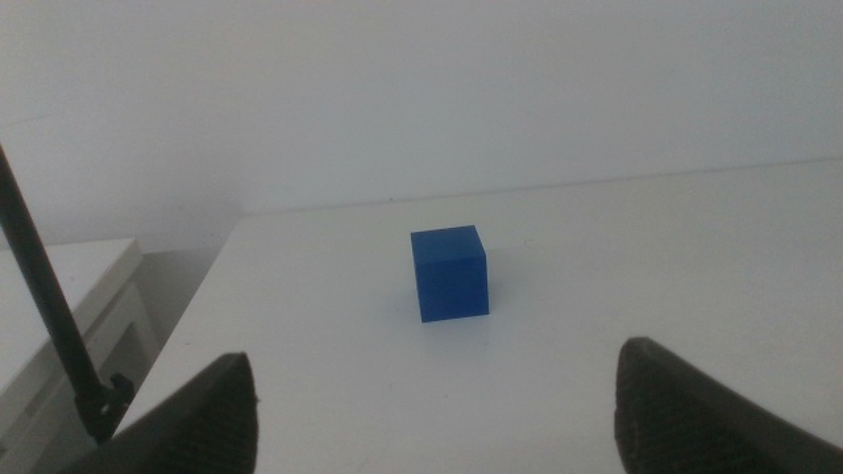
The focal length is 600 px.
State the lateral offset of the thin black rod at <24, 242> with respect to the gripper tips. Just about 26.0 cm left.
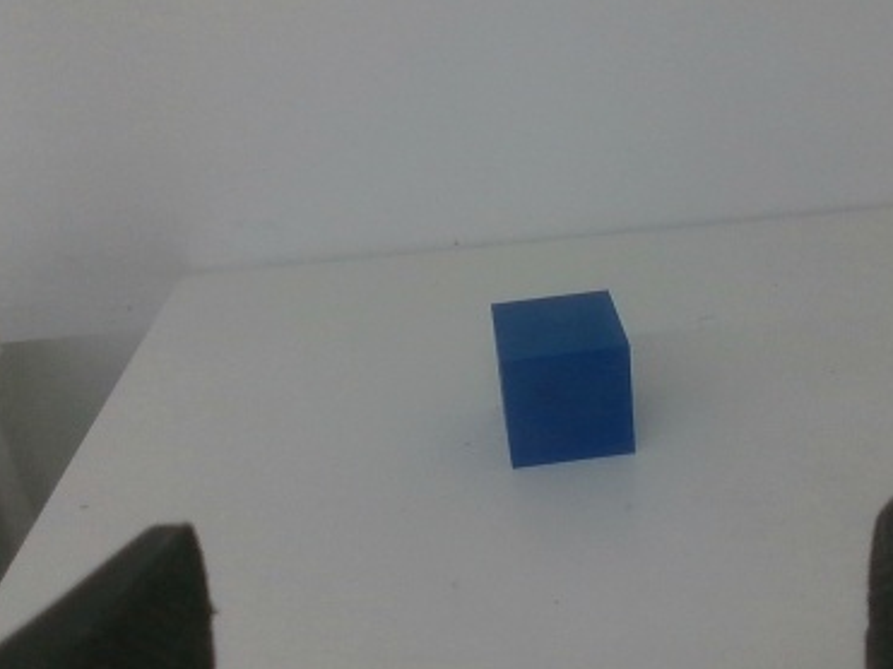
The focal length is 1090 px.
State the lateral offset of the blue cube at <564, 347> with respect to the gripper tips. Just about 1.7 cm right.
